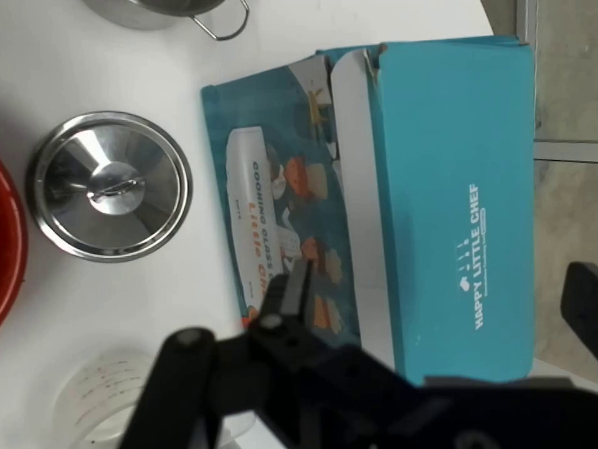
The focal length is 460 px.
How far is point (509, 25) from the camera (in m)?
1.681
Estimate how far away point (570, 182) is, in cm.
212.6
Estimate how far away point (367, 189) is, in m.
0.204
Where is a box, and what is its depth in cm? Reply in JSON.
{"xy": [402, 113], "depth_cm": 19.8}
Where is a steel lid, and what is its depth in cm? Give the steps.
Location: (108, 175)
Edge pixels: (109, 111), (109, 261)
Apparent size = 261 − 111 = 150 px
True size ≈ 9.6 cm
Depth = focal length × true size ÷ apparent size = 460 × 9.6 ÷ 150 = 29.4 cm
